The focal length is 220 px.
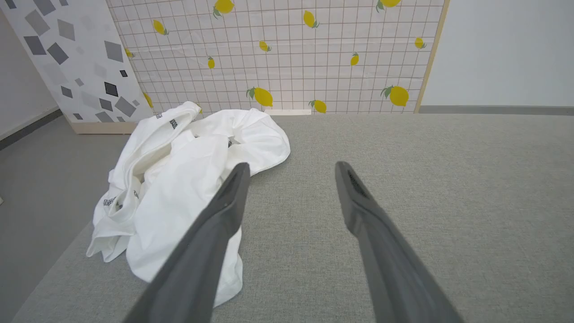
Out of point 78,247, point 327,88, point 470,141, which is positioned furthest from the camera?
point 327,88

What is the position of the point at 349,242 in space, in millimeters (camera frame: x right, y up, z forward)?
(65, -94, 227)

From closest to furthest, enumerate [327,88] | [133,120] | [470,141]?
[470,141]
[327,88]
[133,120]

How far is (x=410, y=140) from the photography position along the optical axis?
1.200ft

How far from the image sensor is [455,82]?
104.5cm

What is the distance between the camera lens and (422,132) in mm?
389

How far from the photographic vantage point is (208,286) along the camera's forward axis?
63 mm

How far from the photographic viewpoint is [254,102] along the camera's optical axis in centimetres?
100.2

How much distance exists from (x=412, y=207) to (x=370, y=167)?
78 mm

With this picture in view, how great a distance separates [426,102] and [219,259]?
131.3cm

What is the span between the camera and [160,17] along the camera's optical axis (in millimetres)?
823

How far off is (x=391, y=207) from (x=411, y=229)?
32 mm

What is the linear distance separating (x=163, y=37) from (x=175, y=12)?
4.43 inches

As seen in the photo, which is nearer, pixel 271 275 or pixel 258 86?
pixel 271 275

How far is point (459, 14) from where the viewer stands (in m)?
0.882

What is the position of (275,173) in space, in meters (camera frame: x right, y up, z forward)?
(-0.016, -0.030, 0.316)

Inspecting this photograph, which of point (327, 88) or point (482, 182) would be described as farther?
point (327, 88)

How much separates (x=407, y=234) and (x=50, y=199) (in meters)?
1.236

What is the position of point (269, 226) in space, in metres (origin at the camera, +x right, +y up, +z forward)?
(-0.019, -0.084, 0.249)

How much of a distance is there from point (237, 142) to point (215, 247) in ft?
0.830

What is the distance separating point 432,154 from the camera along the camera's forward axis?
0.330 metres

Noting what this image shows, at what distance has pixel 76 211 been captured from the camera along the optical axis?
2.544 feet

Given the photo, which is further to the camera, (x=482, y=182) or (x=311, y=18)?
(x=311, y=18)
